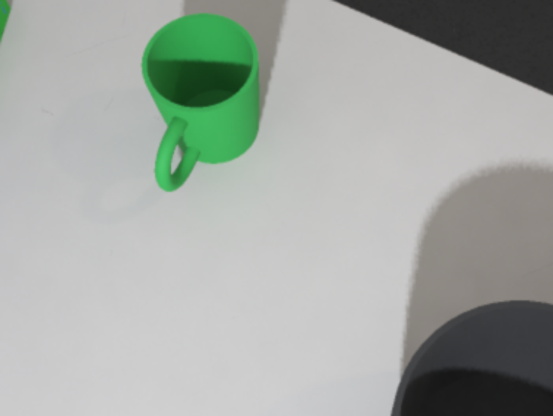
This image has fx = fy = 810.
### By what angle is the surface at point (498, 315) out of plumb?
2°

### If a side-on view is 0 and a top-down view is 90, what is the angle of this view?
64°

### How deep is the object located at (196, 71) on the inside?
73 millimetres

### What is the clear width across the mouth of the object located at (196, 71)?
67 millimetres

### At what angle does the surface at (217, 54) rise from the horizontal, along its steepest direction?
86°

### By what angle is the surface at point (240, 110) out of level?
86°

